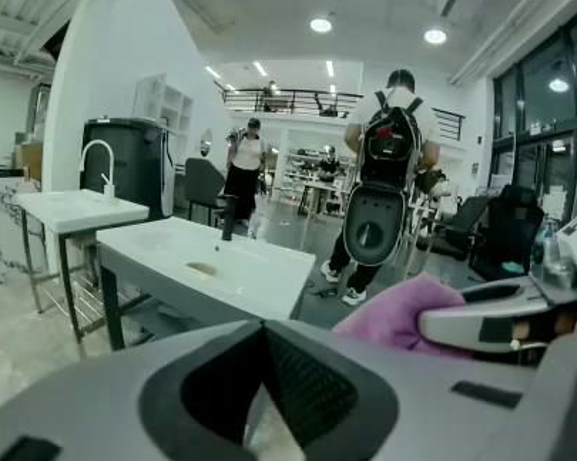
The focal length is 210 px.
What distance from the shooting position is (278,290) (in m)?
0.517

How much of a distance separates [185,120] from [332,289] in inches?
116.54

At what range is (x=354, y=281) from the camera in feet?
4.609

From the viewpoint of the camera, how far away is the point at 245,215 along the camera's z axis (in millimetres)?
2780

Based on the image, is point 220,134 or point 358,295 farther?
point 220,134

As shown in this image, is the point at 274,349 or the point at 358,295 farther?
the point at 358,295

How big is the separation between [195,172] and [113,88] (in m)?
1.420

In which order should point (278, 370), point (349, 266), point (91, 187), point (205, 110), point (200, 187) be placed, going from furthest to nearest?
point (205, 110)
point (349, 266)
point (200, 187)
point (91, 187)
point (278, 370)

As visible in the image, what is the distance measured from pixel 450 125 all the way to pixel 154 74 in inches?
239.14

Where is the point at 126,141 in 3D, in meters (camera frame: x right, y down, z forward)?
(-1.021, -0.564, 1.063)

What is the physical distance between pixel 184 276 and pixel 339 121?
534.8 centimetres

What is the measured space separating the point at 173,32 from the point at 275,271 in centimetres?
342.4

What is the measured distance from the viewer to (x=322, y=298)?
1414 mm

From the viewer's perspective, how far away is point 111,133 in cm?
101.9

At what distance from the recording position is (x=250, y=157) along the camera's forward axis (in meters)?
2.492

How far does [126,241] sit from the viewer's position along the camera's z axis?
55.8cm

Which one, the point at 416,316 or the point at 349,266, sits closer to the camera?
the point at 416,316

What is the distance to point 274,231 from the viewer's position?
2702 millimetres

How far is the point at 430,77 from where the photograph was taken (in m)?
3.989

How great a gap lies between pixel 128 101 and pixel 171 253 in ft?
7.672

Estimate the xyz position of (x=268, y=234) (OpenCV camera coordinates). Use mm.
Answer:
(-236, 44, 2548)

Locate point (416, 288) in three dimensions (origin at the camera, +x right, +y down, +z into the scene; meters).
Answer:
(0.120, 0.054, 0.187)

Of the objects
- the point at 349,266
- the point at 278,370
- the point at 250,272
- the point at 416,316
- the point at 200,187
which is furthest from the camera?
the point at 349,266
